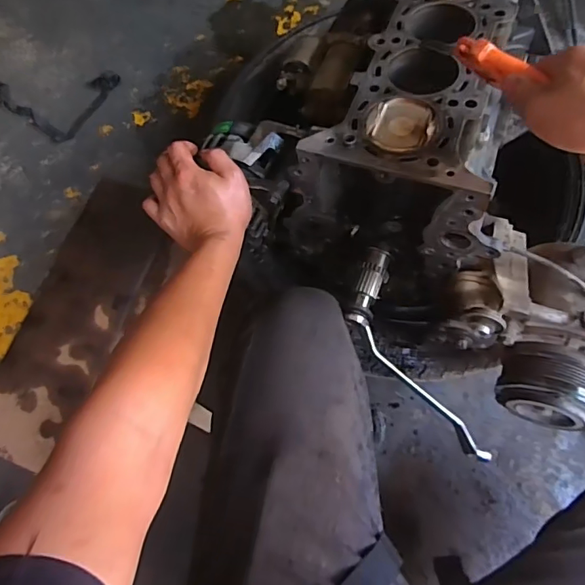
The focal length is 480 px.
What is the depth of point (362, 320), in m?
0.592
